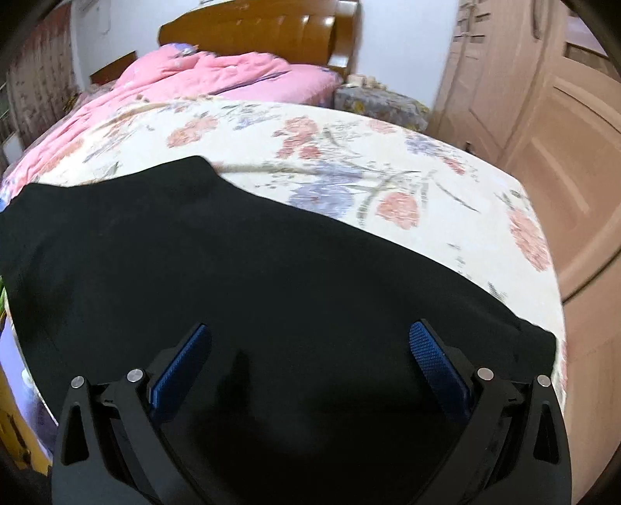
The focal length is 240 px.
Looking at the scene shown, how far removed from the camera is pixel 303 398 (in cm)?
11.7

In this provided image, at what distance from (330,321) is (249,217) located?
0.103 m

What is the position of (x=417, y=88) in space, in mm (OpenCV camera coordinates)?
(716, -1168, 1226)

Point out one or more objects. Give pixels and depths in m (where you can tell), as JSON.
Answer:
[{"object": "small covered nightstand", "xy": [376, 101], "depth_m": 1.098}, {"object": "wooden headboard", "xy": [256, 31]}, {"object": "pink quilt", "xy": [202, 78], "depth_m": 0.778}, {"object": "floral bedspread", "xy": [349, 155], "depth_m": 0.287}, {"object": "black pants", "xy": [240, 280], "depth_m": 0.157}]

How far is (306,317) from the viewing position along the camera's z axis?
144 millimetres

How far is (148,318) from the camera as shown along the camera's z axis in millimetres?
142

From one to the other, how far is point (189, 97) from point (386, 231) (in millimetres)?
788

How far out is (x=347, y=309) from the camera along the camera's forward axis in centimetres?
14.6

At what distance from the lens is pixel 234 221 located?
182 mm

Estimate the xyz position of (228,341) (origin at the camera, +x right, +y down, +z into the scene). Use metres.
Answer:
(-0.052, 0.051, 0.135)

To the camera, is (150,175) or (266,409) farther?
(150,175)

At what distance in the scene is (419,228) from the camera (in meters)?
0.223

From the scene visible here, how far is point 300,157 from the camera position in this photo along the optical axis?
0.911ft

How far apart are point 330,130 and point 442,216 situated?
0.208 m

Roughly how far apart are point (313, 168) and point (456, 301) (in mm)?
204

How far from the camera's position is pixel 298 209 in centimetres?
19.2

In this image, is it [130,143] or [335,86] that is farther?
[335,86]

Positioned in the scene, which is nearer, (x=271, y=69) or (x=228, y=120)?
(x=228, y=120)
